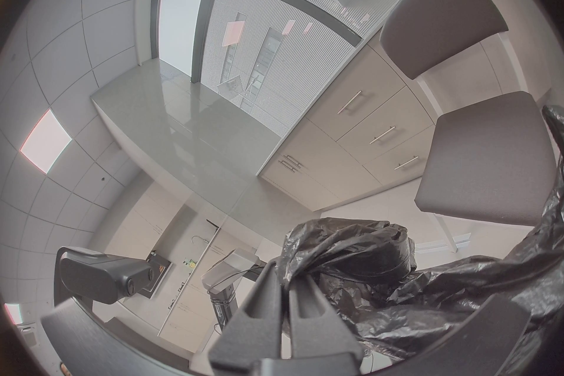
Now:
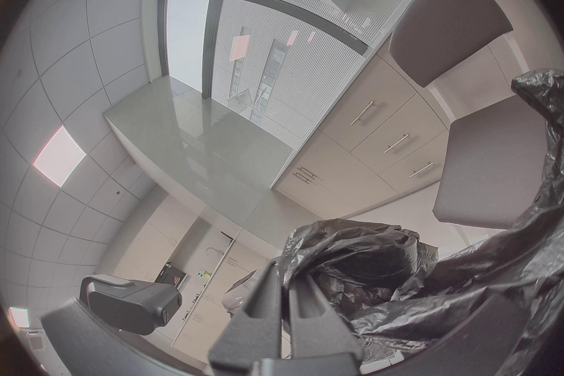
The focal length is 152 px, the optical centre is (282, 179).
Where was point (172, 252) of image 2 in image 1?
[157, 240]
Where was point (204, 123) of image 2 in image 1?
[192, 108]
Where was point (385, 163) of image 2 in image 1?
[371, 154]
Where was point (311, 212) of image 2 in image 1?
[296, 202]
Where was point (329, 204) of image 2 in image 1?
[314, 194]
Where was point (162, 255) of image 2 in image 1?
[147, 243]
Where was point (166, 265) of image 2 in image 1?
[151, 253]
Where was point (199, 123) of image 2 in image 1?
[187, 107]
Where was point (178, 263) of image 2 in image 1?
[163, 251]
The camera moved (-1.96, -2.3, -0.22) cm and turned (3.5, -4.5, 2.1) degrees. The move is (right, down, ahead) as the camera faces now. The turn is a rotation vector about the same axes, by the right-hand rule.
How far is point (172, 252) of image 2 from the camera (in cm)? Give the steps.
Same point in image 1: (157, 240)
Lens distortion: too large to triangulate
Depth by eye ≈ 213.2 cm
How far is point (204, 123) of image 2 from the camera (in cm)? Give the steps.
Same point in image 1: (192, 108)
Lens distortion: too large to triangulate
Depth by eye ≈ 145.8 cm
